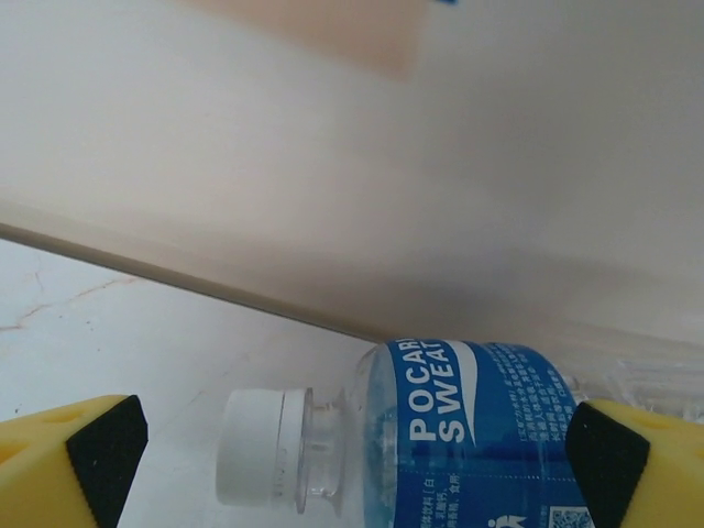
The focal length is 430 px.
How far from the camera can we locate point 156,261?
0.558ft

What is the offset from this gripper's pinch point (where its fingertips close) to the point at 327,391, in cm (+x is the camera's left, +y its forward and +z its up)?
(1.0, 6.5, -1.3)

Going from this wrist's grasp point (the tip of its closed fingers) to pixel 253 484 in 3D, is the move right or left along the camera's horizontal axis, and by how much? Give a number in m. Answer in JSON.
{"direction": "left", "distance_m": 0.025}

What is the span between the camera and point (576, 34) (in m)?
0.070

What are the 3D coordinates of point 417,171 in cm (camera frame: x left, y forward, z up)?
(-1.6, 10.2, 2.2)

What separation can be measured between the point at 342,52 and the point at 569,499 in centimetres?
10.3

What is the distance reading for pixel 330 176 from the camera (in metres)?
0.110

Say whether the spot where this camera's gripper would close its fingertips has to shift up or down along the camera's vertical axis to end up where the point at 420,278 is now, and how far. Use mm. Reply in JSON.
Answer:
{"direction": "up", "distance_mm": 29}

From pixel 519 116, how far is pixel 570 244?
4.3cm

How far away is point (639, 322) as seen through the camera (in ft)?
0.438

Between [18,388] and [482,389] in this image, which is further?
[18,388]

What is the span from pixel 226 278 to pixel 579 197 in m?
0.125

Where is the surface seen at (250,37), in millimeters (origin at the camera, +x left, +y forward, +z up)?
(19, 83, 44)

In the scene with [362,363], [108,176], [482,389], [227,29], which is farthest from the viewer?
[362,363]

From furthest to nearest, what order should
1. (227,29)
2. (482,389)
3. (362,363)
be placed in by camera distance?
(362,363), (482,389), (227,29)

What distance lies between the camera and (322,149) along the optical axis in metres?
0.103

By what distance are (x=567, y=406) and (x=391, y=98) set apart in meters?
0.084

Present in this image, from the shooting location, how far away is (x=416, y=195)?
0.358 ft

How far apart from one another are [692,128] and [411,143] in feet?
0.170

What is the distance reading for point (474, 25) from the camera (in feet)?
0.236

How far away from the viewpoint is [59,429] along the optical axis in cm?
7.3

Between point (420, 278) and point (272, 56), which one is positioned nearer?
point (272, 56)

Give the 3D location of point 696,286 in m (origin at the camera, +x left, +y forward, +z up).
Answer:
(-0.092, 0.114, -0.006)

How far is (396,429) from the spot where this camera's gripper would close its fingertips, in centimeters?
1.0

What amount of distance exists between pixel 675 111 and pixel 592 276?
2.13 inches

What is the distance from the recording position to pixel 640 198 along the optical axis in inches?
3.70

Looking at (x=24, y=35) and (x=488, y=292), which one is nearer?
(x=24, y=35)
